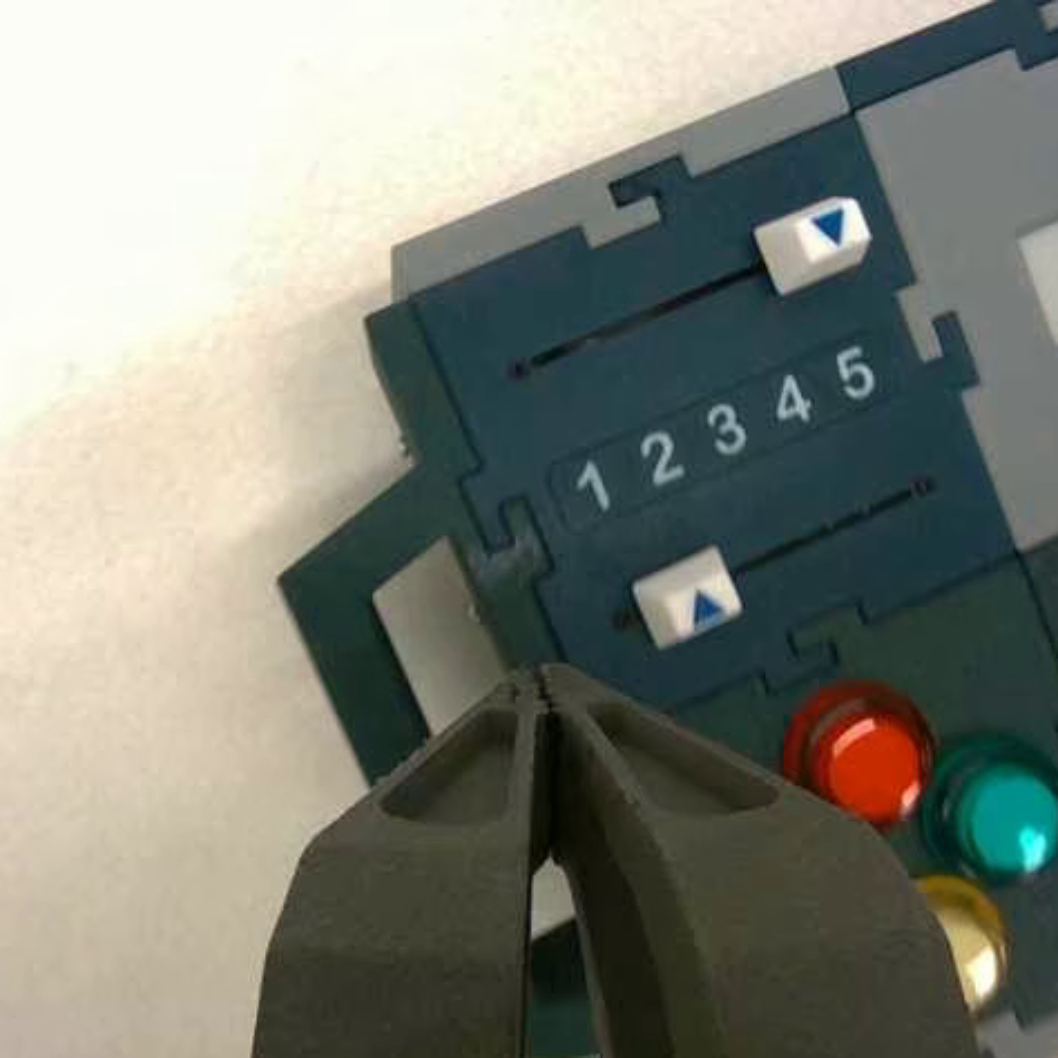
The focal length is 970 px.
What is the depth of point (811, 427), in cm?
20.2
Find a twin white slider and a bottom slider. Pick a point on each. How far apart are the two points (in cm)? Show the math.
Twin white slider: at (813, 242), depth ≈ 18.4 cm
Bottom slider: at (686, 603), depth ≈ 18.7 cm
Difference across the image ≈ 7.3 cm
Depth difference = 18.7 − 18.4 = 0.3 cm
Straight-line distance = √(difference across the image² + depth difference²) = √(7.3² + 0.3²) = 7.3 cm
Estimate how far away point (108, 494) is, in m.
0.279
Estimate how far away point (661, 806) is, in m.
0.091
